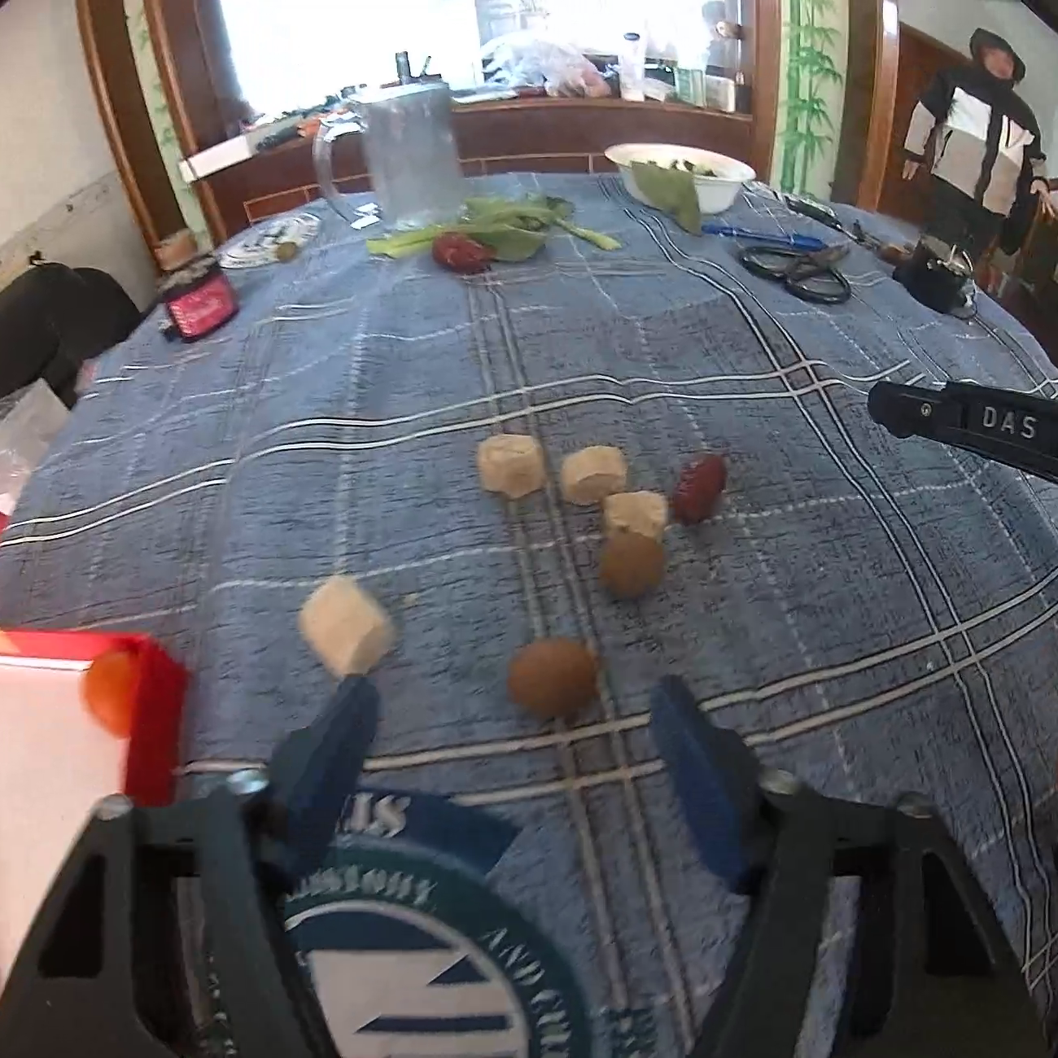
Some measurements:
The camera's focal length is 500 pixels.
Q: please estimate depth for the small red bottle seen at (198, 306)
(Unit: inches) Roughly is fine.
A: I'd estimate 12 in.
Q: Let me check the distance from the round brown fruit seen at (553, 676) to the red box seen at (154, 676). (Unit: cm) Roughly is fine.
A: 13 cm or so.
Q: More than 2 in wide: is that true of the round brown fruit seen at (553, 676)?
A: Nope.
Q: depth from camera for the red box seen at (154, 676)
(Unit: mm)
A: 136 mm from the camera.
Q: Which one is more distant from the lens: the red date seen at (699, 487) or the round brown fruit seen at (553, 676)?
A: My answer is the red date.
